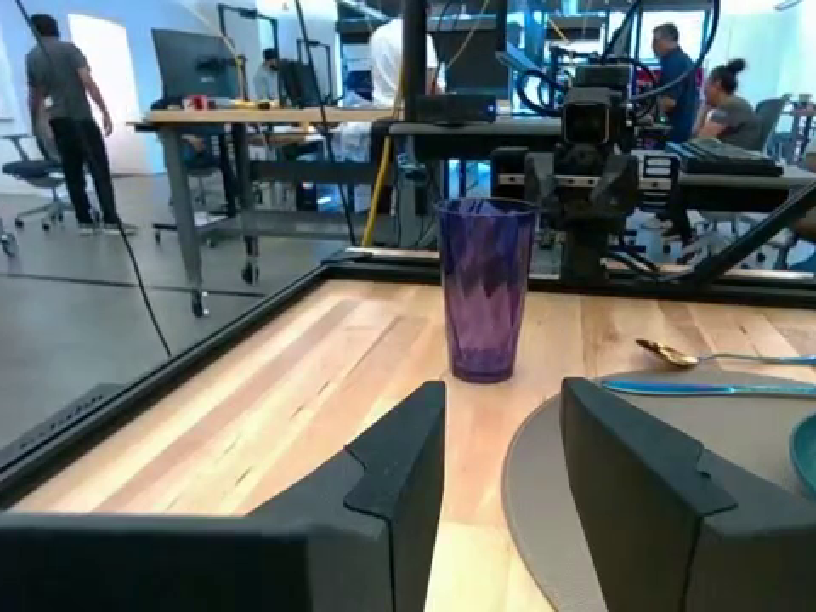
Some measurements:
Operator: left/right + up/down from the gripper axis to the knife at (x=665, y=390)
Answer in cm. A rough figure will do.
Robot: Right by 18 cm, down by 18 cm
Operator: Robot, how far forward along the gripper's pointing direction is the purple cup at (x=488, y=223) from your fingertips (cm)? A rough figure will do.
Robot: 35 cm
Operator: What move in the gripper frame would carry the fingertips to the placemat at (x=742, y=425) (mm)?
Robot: Right by 220 mm, down by 183 mm, forward by 290 mm
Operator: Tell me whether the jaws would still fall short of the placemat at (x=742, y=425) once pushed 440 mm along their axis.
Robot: No
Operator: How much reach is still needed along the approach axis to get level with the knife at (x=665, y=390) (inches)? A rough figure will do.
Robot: 14 in
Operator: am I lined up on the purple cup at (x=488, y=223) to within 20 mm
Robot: No
